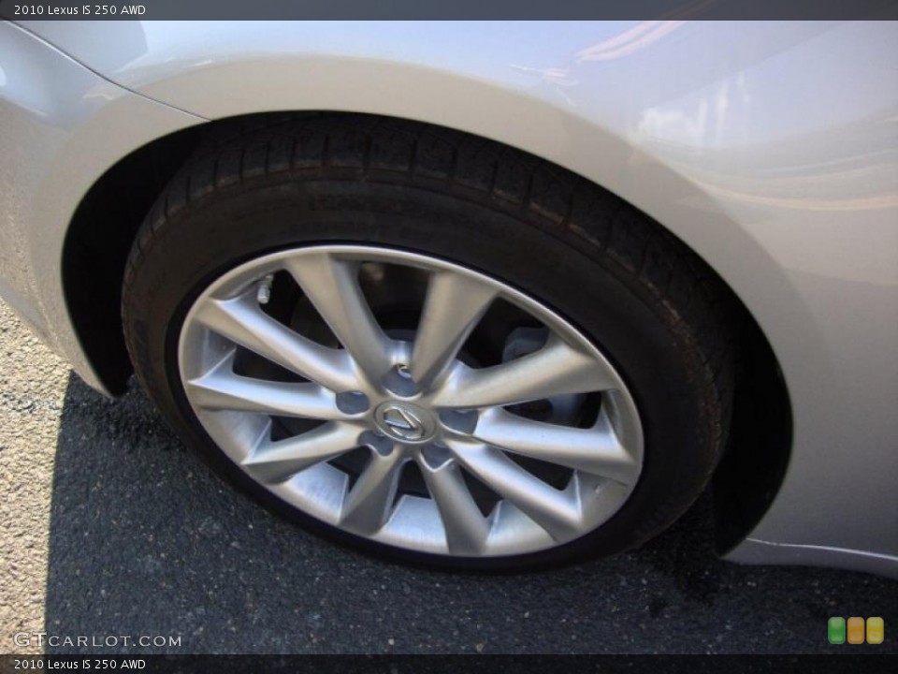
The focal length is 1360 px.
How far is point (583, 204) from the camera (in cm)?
119.9
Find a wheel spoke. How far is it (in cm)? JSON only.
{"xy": [527, 378], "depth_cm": 132.0}
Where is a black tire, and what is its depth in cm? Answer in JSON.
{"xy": [464, 231], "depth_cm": 121.3}
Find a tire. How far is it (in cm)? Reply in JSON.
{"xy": [441, 404], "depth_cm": 136.0}
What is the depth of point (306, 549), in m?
1.615
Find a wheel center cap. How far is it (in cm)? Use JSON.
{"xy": [405, 421], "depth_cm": 139.5}
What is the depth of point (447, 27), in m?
1.129
